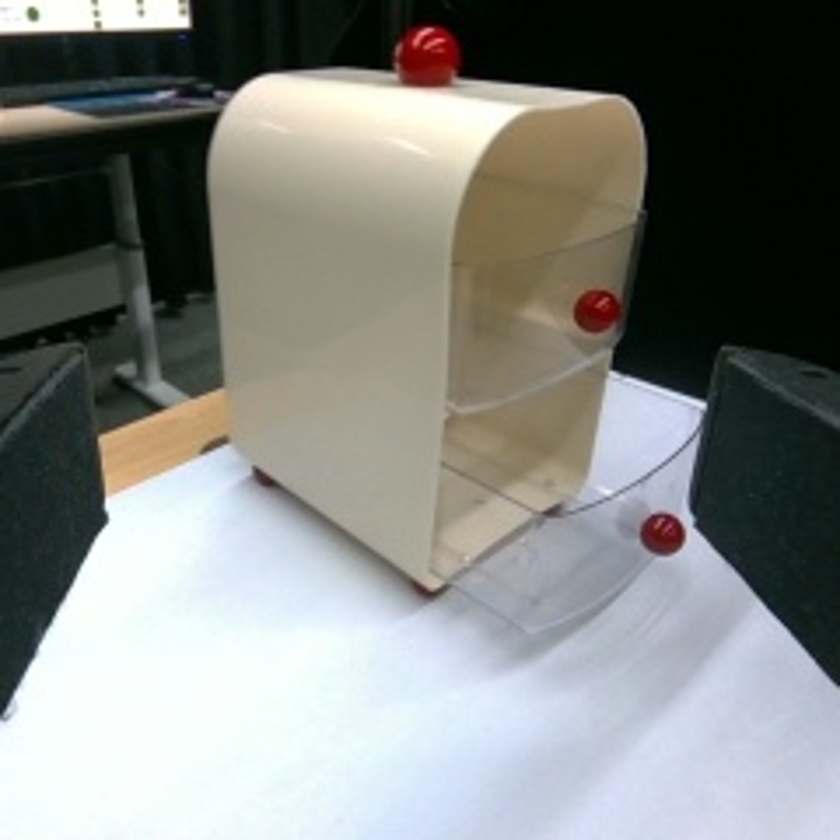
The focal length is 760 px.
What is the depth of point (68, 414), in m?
0.092
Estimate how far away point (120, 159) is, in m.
1.648
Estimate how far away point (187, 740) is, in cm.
28.3
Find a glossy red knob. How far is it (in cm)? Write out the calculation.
Position in the image: (428, 50)
Edge pixels: (397, 56), (460, 56)
Apparent span = 460 − 397 = 63 px
Real span ≈ 2.5 cm
Depth = focal length × real span / apparent span = 760 × 2.5 / 63 = 30.2 cm
